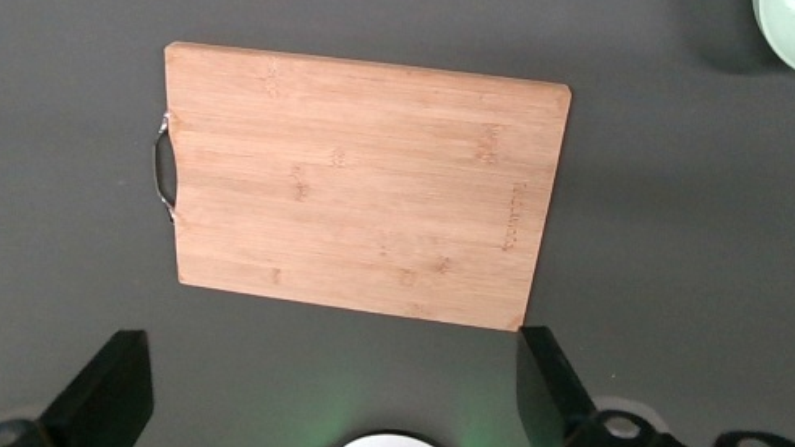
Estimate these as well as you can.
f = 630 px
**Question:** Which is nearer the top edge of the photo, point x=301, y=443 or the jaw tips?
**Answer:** The jaw tips are nearer the top of the photo than point x=301, y=443.

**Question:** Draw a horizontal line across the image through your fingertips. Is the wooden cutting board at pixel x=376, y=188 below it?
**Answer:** No.

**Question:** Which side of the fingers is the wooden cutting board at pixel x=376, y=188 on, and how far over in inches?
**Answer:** Estimate: 0.4 inches right.

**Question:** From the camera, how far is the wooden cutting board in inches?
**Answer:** The camera is 21.4 inches from the wooden cutting board.

